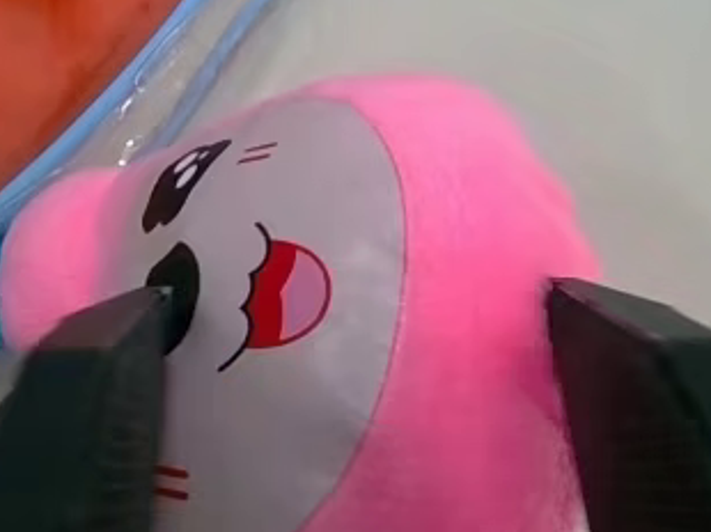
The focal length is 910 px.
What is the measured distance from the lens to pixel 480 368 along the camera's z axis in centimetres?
9.5

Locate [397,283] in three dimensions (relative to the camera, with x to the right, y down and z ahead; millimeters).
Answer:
(4, 2, 94)

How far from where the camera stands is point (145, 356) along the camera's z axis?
8.6 cm

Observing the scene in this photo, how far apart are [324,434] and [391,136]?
3.6 centimetres

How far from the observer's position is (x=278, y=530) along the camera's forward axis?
9.0 centimetres

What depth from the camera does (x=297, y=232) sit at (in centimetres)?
10.1

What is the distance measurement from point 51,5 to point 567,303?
135 mm

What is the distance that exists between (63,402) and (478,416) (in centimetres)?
4.3

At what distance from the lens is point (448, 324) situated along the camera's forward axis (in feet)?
0.31

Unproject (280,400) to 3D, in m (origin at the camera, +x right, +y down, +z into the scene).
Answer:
(-0.008, 0.014, 0.092)

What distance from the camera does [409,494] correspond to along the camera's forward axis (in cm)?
9.0

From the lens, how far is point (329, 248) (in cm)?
9.8

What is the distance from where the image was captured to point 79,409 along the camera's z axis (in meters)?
0.07

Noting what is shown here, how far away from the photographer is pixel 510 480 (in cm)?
9.5

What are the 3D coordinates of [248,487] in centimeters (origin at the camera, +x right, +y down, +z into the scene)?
(-1.1, 2.2, 9.1)

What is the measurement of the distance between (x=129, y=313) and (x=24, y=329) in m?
0.04

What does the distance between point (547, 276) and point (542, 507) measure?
26mm

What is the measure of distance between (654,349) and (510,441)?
0.078 feet
